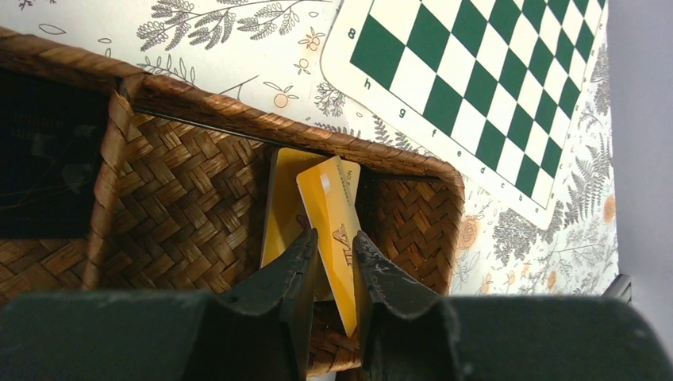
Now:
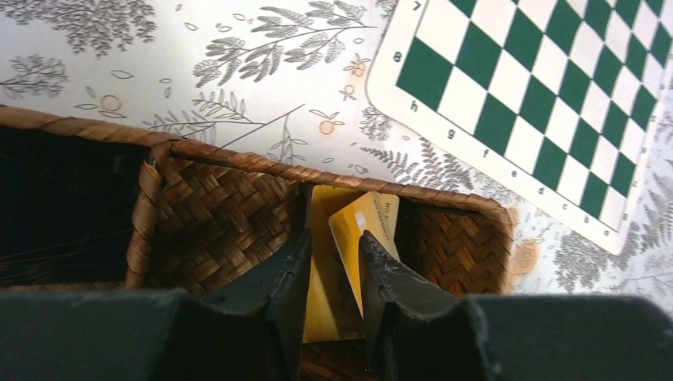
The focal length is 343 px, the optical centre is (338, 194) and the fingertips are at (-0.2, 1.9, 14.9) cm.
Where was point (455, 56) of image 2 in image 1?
[407, 37]
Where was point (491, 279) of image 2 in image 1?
[444, 239]
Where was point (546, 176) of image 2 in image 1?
[487, 157]
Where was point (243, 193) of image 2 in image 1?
[206, 153]
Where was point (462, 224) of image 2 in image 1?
[419, 190]
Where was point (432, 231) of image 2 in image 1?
[391, 199]
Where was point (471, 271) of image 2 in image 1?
[426, 233]
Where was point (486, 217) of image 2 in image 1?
[441, 181]
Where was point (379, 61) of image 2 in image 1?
[334, 36]
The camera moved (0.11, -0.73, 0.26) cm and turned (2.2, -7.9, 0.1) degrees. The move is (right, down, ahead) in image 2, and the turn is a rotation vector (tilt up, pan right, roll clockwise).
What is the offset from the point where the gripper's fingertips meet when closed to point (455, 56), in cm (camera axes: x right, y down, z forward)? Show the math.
In image 1: (407, 37)
Lens distortion: small
Without the rotation = (407, 37) rotated by (-2.2, 7.9, -0.1) degrees = (456, 47)
Disparity in y = 47 - 56 = -9 px, too small to triangulate
Estimated depth ≈ 23.7 cm
Right of the camera = (x - centre x) * depth / focal length = (455 - 338) * 23.7 / 343 = 8.1 cm
Down from the camera = (y - centre y) * depth / focal length = (56 - 194) * 23.7 / 343 = -9.5 cm
Offset = (right, down, depth) - fingertips = (8.1, -9.5, 23.7) - (-0.2, 1.9, 14.9) = (8.3, -11.4, 8.8) cm
Between the fingers? no
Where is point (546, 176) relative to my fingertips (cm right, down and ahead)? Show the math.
In image 1: (487, 157)
Lens distortion: small
Without the rotation = (487, 157) rotated by (-2.2, 7.9, -0.1) degrees = (546, 168)
Disparity in y = 168 - 176 = -8 px, too small to triangulate
Estimated depth ≈ 28.8 cm
Right of the camera ≈ 17.7 cm
Down from the camera ≈ -1.5 cm
Offset = (right, down, depth) - fingertips = (17.7, -1.5, 28.8) - (-0.2, 1.9, 14.9) = (17.9, -3.4, 13.9) cm
Between the fingers? no
